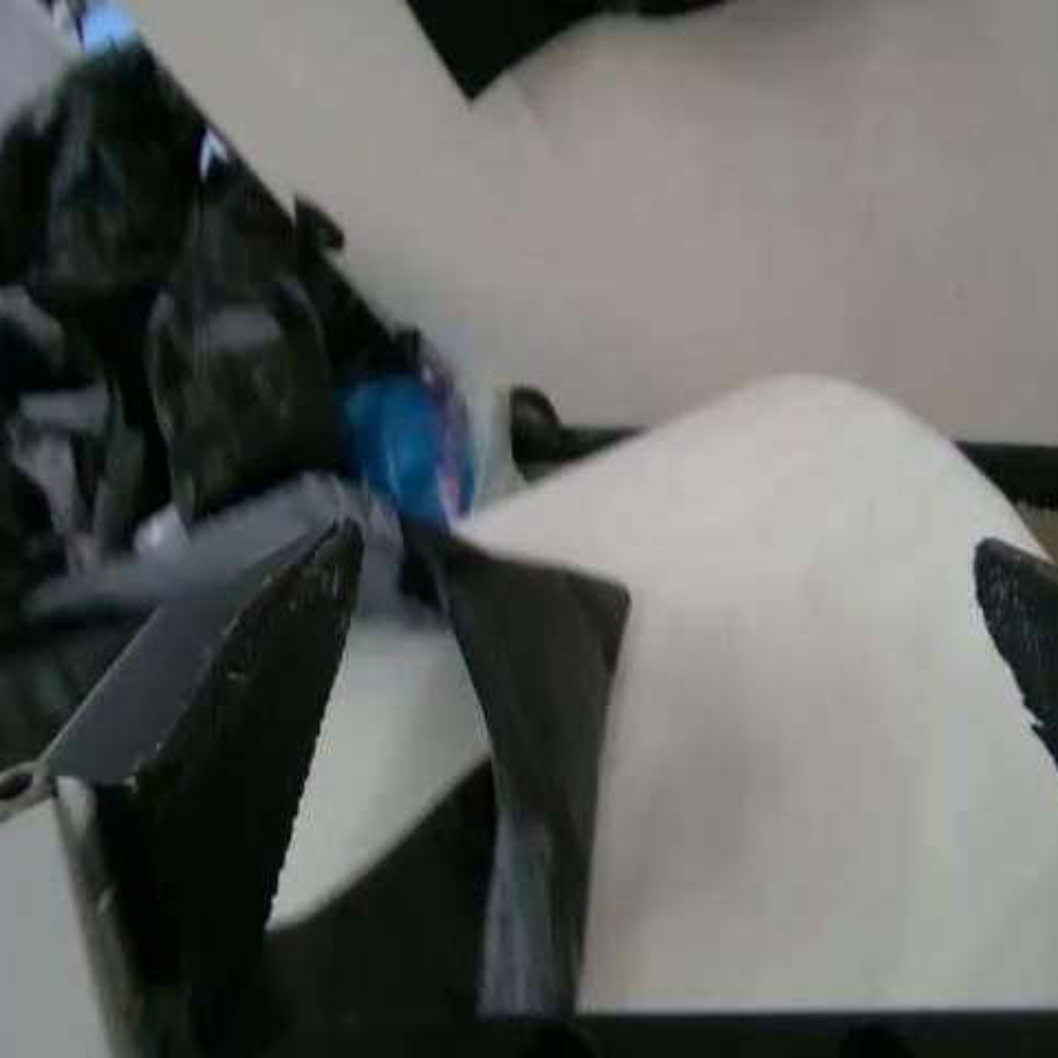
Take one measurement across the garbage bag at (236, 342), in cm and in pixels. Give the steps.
Physical size ≈ 19.2 cm
Opposite edges: (148, 354), (323, 332)
Size in the image = √((323 - 148)² + (354 - 332)²) = 176 px
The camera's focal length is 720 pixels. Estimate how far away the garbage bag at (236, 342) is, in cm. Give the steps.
Depth = focal length × physical size / size in the image = 720 × 19.2 / 176 = 78.5 cm
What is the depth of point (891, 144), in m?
0.41
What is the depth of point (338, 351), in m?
0.90
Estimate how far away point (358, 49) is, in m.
0.57
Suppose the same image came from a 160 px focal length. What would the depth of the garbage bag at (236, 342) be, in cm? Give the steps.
Depth = focal length × physical size / size in the image = 160 × 19.2 / 176 = 17.5 cm
